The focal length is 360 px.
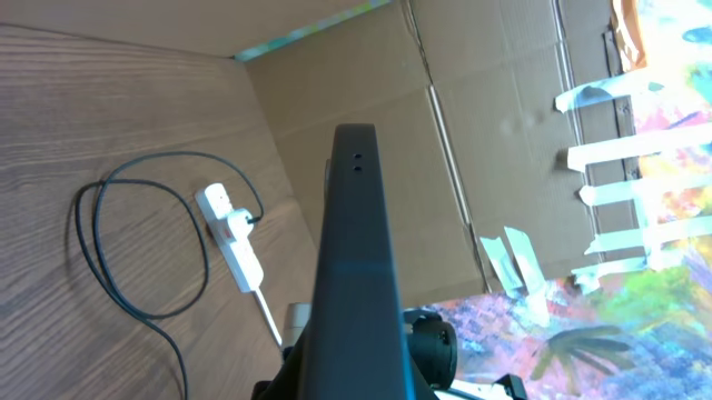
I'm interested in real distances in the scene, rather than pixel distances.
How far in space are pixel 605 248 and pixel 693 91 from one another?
41.1cm

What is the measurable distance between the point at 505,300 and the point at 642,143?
0.523 meters

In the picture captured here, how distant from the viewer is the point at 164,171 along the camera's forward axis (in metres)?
0.568

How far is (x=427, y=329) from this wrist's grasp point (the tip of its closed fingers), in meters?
0.219

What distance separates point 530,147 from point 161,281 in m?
0.848

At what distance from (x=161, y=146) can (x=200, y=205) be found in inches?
4.50

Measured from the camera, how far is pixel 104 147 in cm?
47.5

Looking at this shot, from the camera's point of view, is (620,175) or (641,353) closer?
(620,175)

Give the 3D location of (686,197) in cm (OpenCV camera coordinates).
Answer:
(81.3, -0.8, 88.1)

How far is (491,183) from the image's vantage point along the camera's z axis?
0.933 metres

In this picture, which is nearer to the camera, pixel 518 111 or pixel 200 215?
pixel 200 215

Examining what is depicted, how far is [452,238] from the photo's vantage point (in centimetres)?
98.1

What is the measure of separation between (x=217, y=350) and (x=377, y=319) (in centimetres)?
59.5

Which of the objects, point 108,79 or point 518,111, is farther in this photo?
point 518,111

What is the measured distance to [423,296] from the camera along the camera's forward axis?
3.437ft

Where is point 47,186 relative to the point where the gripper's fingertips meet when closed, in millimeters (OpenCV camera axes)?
(-341, -50, 300)

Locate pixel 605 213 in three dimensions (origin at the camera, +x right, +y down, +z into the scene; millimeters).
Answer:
(638, 35, 918)

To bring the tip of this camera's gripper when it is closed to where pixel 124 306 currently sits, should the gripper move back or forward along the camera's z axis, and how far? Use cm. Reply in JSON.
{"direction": "forward", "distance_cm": 34.2}

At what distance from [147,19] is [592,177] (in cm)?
99.4

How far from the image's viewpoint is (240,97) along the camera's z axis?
0.876 metres

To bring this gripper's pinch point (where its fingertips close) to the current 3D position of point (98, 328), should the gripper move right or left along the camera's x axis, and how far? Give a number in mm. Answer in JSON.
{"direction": "left", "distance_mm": 292}

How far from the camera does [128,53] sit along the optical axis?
1.841 ft

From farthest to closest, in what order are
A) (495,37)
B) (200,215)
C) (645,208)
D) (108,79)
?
(645,208) → (495,37) → (200,215) → (108,79)

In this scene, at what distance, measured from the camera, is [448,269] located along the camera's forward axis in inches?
39.64

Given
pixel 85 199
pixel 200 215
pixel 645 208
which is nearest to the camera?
pixel 85 199

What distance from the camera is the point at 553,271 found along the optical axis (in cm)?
97.3

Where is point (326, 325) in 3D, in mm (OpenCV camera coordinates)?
(-6, 23, 66)
